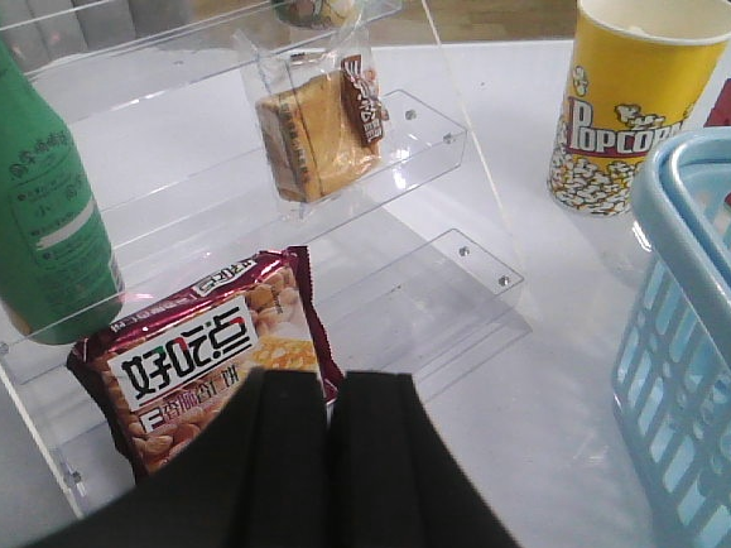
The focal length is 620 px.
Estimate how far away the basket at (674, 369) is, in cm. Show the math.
Actual size: about 22.3 cm
Edges: (673, 138), (673, 529)
Size in the image = 529 - 138 = 391 px
Depth = focal length * actual size / size in the image = 620 * 22.3 / 391 = 35.4 cm
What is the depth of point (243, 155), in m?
0.663
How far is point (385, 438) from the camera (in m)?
0.092
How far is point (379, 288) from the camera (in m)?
0.522
